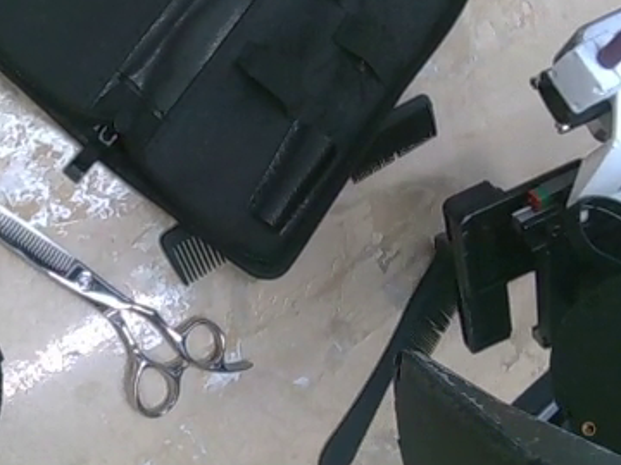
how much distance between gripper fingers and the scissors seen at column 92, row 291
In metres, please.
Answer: 0.167m away.
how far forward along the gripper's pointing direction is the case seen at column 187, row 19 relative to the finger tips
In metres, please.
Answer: Roughly 0.203m.
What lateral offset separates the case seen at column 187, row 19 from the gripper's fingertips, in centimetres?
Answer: Best guess: 1.1cm to the left.
